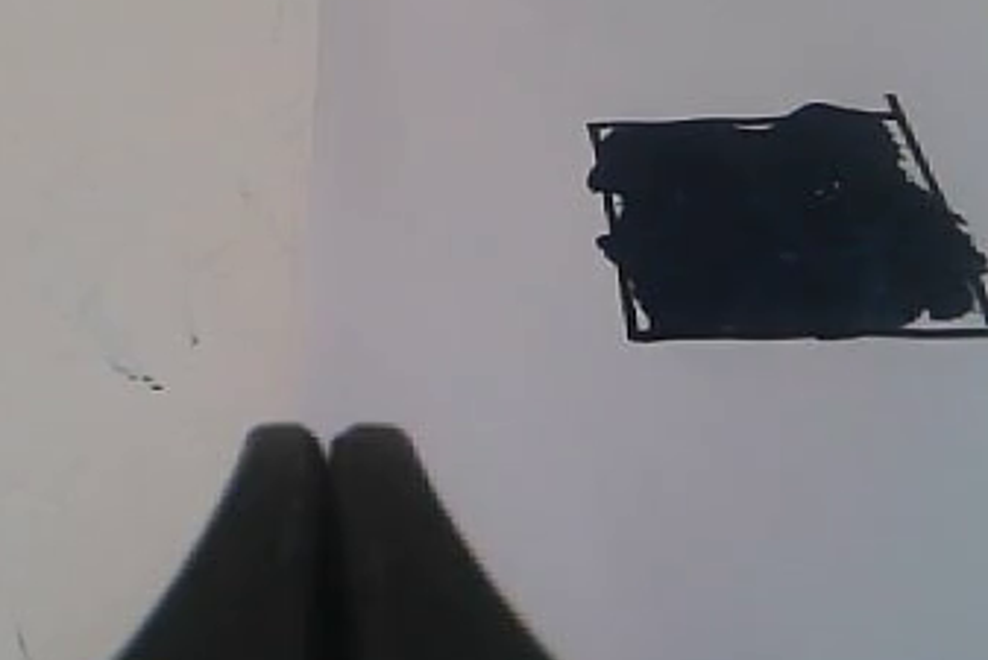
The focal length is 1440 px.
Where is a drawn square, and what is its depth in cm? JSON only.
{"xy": [801, 224], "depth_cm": 35.9}
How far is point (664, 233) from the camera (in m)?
0.360
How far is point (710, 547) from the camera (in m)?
0.288
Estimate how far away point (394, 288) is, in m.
0.352
